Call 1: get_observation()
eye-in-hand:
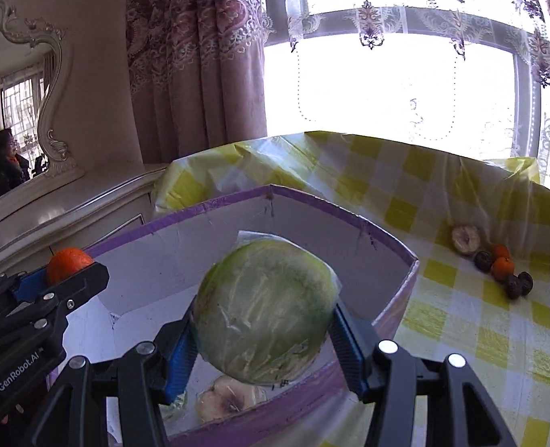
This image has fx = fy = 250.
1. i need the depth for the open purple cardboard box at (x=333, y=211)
0.293 meters
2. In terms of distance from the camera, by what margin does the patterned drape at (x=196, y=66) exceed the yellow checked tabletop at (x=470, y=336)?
0.241 meters
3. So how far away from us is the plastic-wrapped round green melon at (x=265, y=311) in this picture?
0.092 meters
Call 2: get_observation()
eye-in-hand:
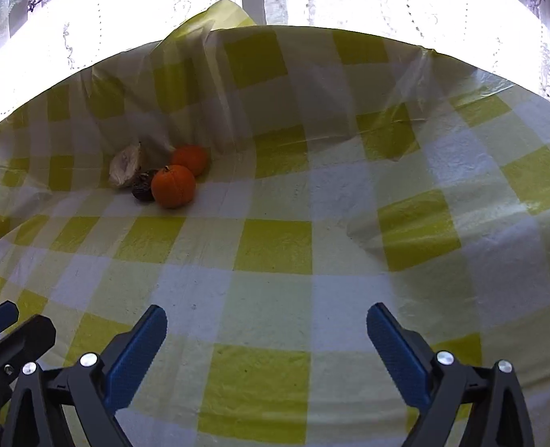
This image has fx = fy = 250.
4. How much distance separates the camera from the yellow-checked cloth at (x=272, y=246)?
0.192 meters
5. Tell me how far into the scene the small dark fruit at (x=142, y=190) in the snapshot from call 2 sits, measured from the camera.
0.236 meters
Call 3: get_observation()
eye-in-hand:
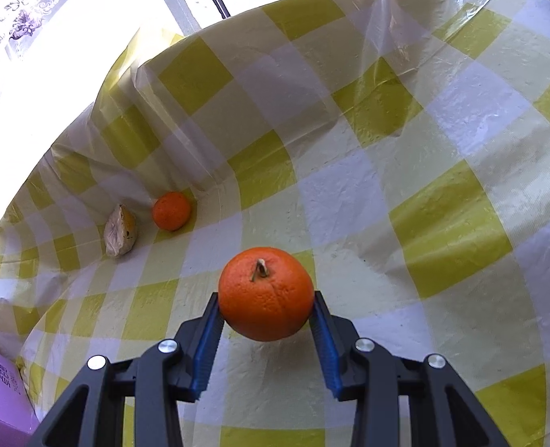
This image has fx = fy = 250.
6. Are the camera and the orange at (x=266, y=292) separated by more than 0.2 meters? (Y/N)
N
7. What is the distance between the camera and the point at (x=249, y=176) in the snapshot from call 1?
0.387 meters
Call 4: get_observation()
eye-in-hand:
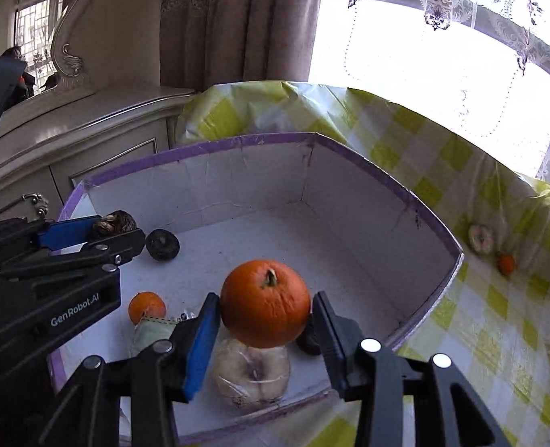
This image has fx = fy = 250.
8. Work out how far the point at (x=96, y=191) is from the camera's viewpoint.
0.217 meters
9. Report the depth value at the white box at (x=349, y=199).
0.310 meters
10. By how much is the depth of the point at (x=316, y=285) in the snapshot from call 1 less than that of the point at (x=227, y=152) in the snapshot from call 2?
0.179 meters
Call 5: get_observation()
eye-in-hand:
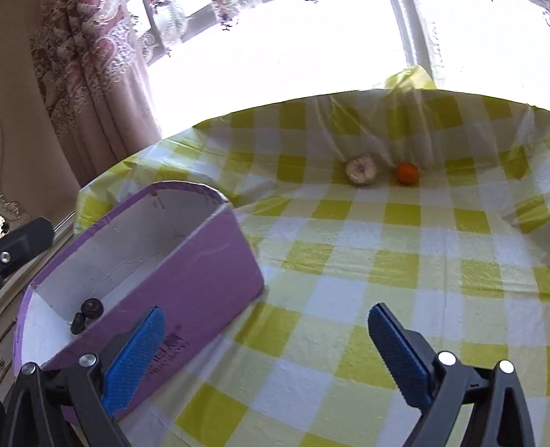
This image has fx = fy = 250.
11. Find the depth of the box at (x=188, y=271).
0.205 meters
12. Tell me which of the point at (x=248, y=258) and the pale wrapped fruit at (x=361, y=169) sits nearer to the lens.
The point at (x=248, y=258)
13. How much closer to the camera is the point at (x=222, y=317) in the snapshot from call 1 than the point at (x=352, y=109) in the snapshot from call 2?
0.140 meters
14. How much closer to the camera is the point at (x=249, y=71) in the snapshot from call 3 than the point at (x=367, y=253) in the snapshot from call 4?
0.116 meters
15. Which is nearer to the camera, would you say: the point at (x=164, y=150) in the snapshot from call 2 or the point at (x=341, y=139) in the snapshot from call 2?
The point at (x=341, y=139) in the snapshot from call 2
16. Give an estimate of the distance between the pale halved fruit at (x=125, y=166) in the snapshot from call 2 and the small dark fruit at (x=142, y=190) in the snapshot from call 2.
0.063 meters
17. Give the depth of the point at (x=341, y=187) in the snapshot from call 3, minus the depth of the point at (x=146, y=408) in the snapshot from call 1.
0.127 meters
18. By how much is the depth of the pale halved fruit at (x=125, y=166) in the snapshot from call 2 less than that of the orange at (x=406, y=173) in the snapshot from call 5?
0.128 meters
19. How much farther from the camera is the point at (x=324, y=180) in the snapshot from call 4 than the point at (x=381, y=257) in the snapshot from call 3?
0.204 meters
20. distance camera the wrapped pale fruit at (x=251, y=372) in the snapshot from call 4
0.172 meters
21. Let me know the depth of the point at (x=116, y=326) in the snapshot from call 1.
0.279 meters
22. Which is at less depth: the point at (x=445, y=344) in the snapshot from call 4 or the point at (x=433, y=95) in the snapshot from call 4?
The point at (x=445, y=344) in the snapshot from call 4
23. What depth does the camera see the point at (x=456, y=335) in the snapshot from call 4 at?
0.236 meters
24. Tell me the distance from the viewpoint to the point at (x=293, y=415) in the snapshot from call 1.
0.147 meters
